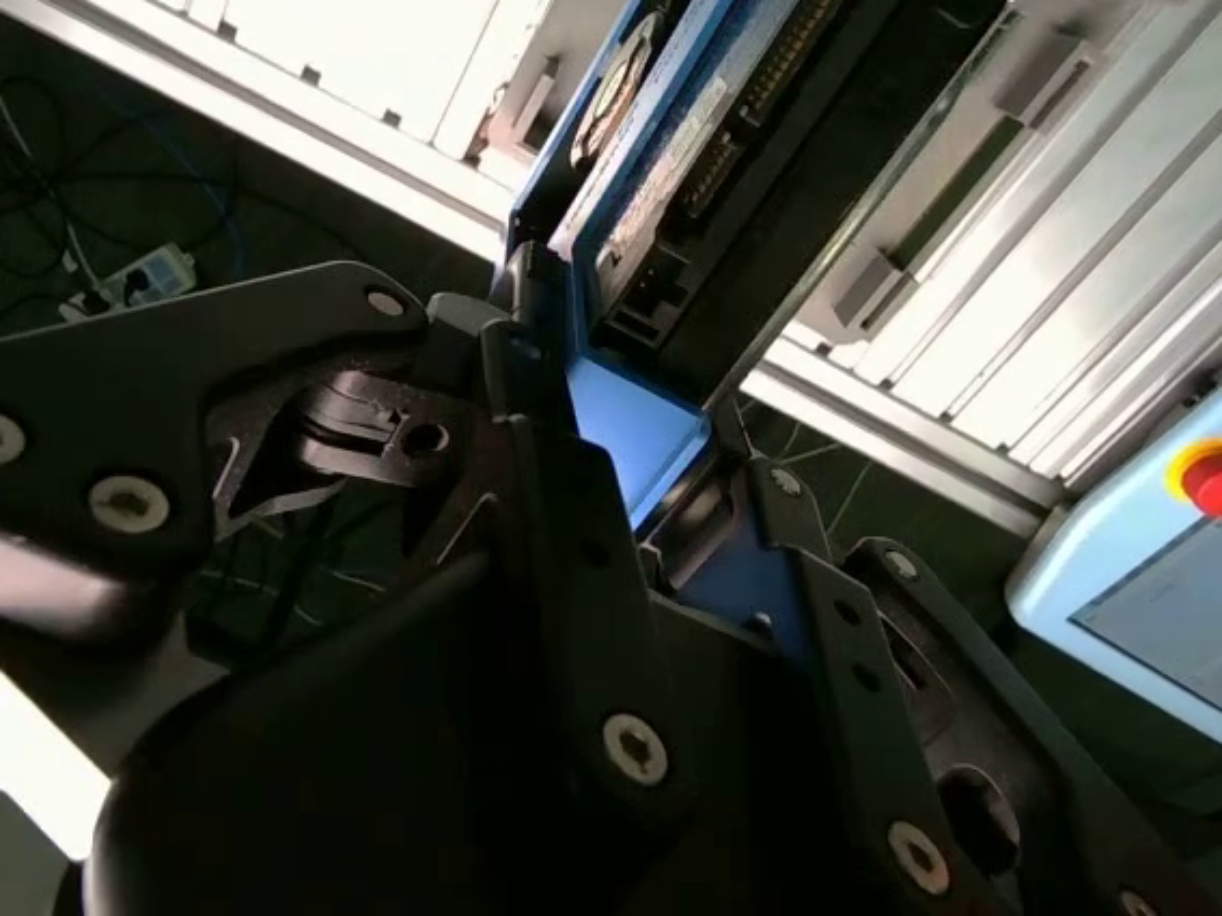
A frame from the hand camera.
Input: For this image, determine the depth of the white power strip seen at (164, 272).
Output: 1322 millimetres
